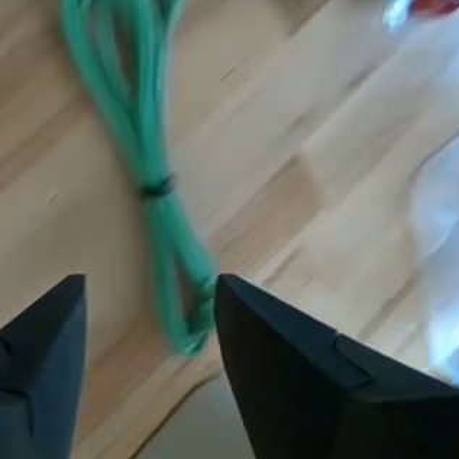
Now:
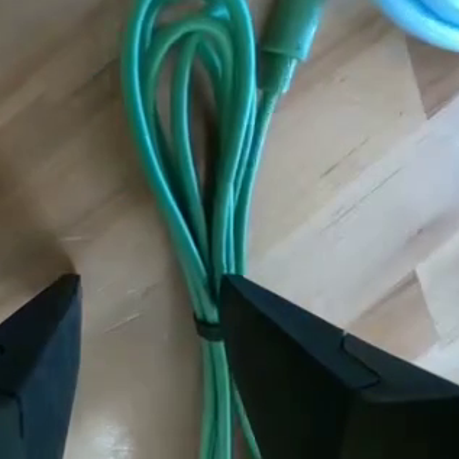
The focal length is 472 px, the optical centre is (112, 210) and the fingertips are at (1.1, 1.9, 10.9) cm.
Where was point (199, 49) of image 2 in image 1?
out of view
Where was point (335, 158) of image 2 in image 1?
[227, 69]
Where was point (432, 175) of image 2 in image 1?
[298, 80]
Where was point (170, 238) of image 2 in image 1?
[111, 134]
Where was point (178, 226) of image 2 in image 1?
[118, 119]
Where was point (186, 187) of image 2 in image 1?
[120, 92]
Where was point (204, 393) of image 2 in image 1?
[150, 238]
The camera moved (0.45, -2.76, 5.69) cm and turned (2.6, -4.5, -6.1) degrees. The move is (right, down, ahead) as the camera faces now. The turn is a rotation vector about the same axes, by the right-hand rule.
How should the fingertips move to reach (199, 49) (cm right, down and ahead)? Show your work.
Match in image 1: out of view, so can't triangulate
Depth: about 10.1 cm
Right of the camera = (x - centre x) * depth / focal length = (199 - 112) * 10.1 / 472 = 1.9 cm
Down from the camera = (y - centre y) * depth / focal length = (49 - 210) * 10.1 / 472 = -3.4 cm
From the fingertips = (right, down, depth) - fingertips = (1.9, -3.4, 10.1) - (1.1, 1.9, 10.9) = (0.8, -5.3, -0.8) cm
Between the fingers? no
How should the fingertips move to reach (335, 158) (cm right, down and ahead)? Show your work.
Match in image 1: (227, 69)
Lens distortion: small
Without the rotation = (227, 69) rotated by (-2.6, 4.5, 6.1) degrees = (279, 104)
Shift in x = 279 - 335 = -56 px
Pixels from centre = 279 - 112 = 167 px
Depth = (focal length * move right - pixels from centre * move ahead) / shift = (472 * 0.45 - 167 * 5.69) / (-56) = (212.4 - 950.23) / (-56) = -737.83 / (-56) = 13.2 cm
Right of the camera = (x - centre x) * depth / focal length = (335 - 112) * 13.2 / 472 = 6.2 cm
Down from the camera = (y - centre y) * depth / focal length = (158 - 210) * 13.2 / 472 = -1.5 cm
From the fingertips = (right, down, depth) - fingertips = (6.2, -1.5, 13.2) - (1.1, 1.9, 10.9) = (5.1, -3.4, 2.3) cm
Between the fingers? no
